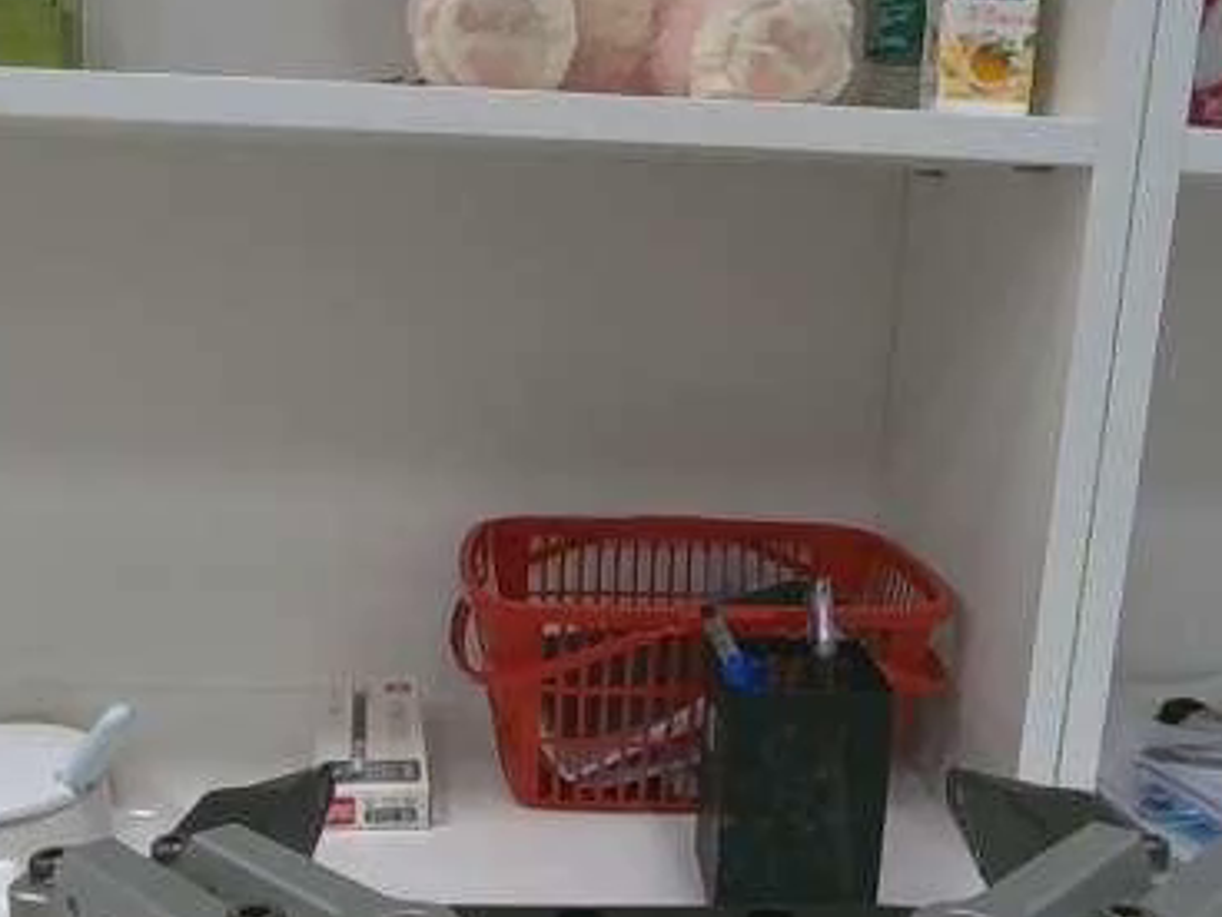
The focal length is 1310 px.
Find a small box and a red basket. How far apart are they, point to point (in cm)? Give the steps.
Small box: at (987, 21), depth ≈ 55.1 cm
Red basket: at (582, 609), depth ≈ 61.4 cm
Offset in the image plane ≈ 30.8 cm
Depth offset = 61.4 - 55.1 = 6.3 cm
Total distance = √(offset in the image plane² + depth offset²) = √(30.8² + 6.3²) = 31.4 cm
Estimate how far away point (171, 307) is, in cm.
74.3
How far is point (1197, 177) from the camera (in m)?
0.55
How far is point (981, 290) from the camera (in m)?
0.65
